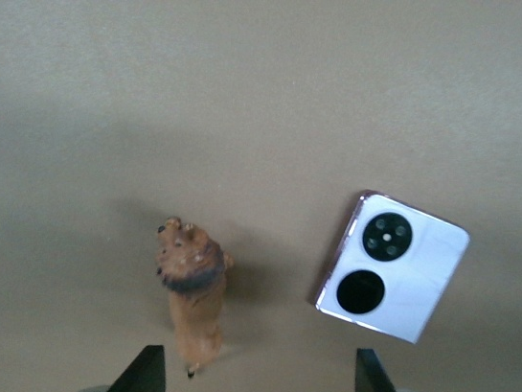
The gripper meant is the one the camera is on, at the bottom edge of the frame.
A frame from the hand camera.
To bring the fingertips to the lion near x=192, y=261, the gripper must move 0.033 metres to the left, 0.048 metres up and 0.015 metres forward.
